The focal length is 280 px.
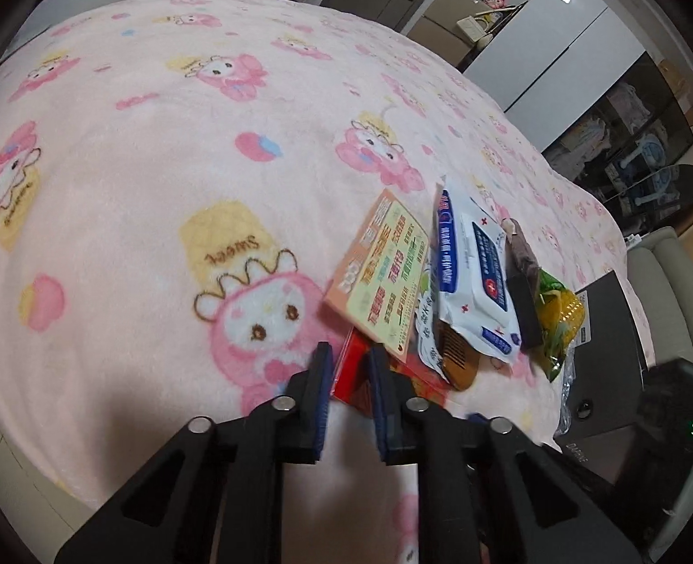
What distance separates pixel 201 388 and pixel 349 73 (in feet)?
1.18

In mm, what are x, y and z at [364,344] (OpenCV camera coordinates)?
(8, 28, 123)

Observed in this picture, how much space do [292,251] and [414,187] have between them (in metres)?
0.14

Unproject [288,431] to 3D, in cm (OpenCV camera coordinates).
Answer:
(-1.7, 4.3, 7.0)

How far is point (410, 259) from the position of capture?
167 mm

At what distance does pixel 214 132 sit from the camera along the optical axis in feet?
0.43

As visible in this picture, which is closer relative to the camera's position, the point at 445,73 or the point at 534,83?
the point at 445,73

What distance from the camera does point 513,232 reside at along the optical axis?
11.05 inches

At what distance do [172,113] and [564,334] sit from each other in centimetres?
35.3

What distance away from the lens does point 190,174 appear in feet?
0.37

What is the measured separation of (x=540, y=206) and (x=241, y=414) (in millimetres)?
628

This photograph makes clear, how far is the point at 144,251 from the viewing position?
0.09 meters

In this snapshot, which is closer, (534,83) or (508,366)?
(508,366)

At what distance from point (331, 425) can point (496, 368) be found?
14.4 cm

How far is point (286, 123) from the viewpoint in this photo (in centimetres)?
17.1

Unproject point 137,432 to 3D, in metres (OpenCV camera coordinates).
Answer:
(-0.069, 0.049, 0.061)

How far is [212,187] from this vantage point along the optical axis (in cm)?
11.7

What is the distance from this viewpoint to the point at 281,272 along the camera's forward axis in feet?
0.39

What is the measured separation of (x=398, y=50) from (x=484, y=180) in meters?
0.58

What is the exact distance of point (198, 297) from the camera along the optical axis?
0.307 ft

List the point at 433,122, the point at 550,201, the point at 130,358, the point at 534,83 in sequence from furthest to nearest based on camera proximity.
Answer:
the point at 534,83 → the point at 550,201 → the point at 433,122 → the point at 130,358

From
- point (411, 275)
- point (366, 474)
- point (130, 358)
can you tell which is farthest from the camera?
point (411, 275)

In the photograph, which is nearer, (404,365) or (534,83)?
(404,365)
